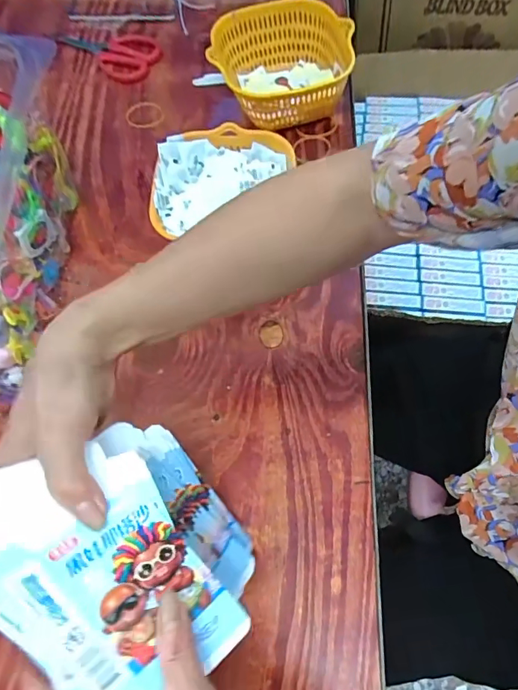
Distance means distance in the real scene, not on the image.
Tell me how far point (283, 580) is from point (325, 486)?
0.282ft

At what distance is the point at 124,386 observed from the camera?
45.1 centimetres

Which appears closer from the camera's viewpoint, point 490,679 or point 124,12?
point 490,679

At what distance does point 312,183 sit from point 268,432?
0.21 m

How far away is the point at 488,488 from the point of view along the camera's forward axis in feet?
1.18

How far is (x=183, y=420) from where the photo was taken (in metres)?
0.43

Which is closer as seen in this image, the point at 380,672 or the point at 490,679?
the point at 380,672

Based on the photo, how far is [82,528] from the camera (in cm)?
27.0

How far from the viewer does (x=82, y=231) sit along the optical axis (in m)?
0.54

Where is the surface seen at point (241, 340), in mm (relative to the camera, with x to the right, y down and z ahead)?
(-13, 0, 456)

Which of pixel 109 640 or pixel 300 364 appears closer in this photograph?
pixel 109 640

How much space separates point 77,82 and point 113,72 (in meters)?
0.05

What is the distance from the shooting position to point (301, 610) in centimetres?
33.5

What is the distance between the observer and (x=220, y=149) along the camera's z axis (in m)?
0.51

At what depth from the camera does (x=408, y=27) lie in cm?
76.3

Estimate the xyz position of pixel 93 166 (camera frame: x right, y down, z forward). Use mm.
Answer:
(-183, -199, 589)

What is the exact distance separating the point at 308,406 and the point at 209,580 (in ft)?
0.62

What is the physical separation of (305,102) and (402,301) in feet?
0.91

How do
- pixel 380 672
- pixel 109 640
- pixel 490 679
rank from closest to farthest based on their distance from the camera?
pixel 109 640 → pixel 380 672 → pixel 490 679

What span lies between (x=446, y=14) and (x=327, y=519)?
81.8 cm

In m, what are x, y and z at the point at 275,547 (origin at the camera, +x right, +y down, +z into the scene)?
(0.015, 0.175, 0.360)

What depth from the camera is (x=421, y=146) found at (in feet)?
0.85

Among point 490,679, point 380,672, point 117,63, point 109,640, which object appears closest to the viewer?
point 109,640
